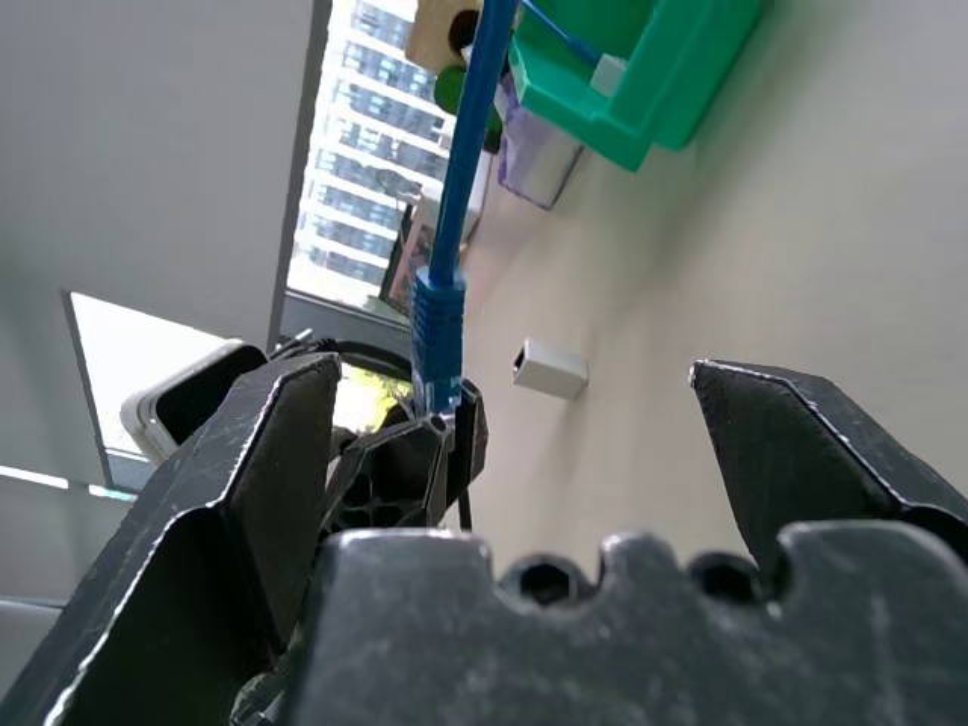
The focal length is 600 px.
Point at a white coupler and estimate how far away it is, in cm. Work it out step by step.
Pixel: (548, 369)
Edge pixels: (543, 392), (558, 349)
Apparent span = √((558 - 543)² + (392 - 349)²) = 46 px
Real span ≈ 2.3 cm
Distance from the camera = focal length · real span / apparent span = 600 · 2.3 / 46 = 30.0 cm
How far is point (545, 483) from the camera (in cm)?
31.4
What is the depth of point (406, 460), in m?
0.14
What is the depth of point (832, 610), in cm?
4.6
